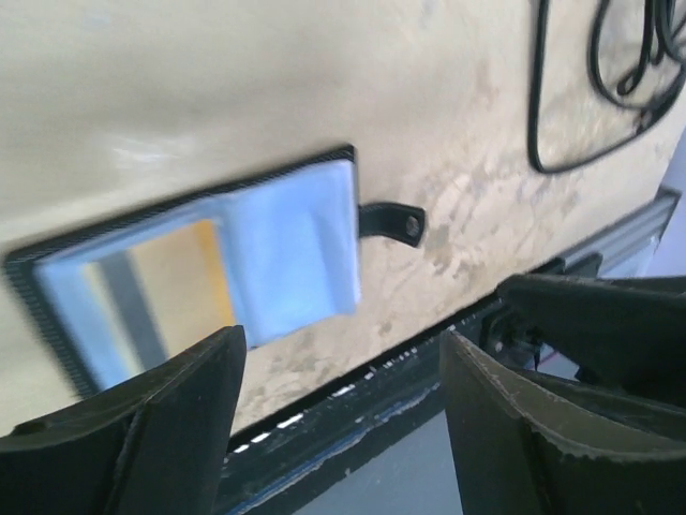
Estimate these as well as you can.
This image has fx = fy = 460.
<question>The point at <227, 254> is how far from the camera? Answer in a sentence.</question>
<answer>The point at <227, 254> appears at a camera distance of 21 centimeters.</answer>
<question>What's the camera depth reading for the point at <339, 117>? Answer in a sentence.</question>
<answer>In camera coordinates, the point at <339, 117> has a depth of 23 centimeters.</answer>
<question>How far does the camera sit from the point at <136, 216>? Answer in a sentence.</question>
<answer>Along the camera's viewing axis, the point at <136, 216> is 19 centimeters out.</answer>
